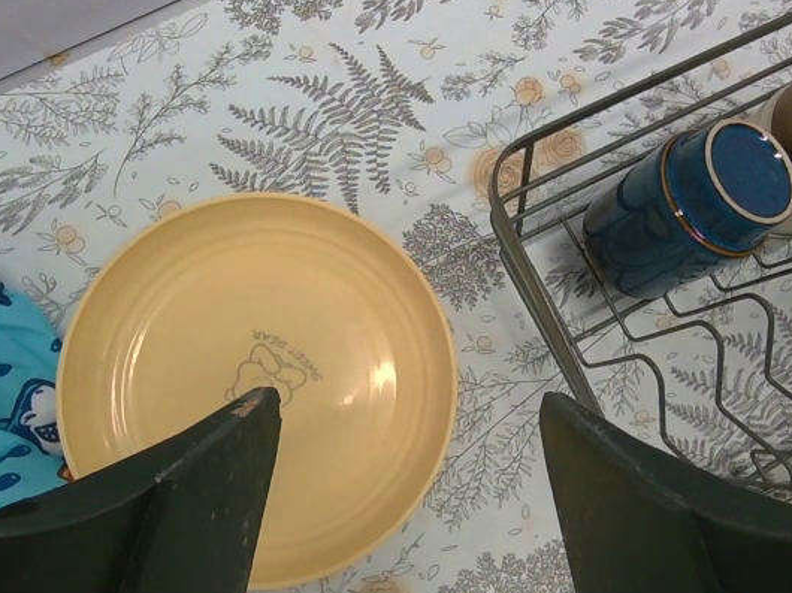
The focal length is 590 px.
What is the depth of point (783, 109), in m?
0.271
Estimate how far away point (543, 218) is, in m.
0.345
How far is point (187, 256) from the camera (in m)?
0.313
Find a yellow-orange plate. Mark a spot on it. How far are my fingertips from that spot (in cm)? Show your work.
Where the fingertips would meet: pixel (408, 405), depth ≈ 14.9 cm
Yellow-orange plate: pixel (308, 300), depth ≈ 32.2 cm
Ahead = object depth − fingertip depth = 32.2 − 14.9 = 17.3 cm
Right of the fingertips ≈ -5.7 cm
Down from the fingertips ≈ -3.6 cm
Total distance = √(ahead² + right² + down²) = √(17.3² + (-5.7)² + (-3.6)²) = 18.6 cm
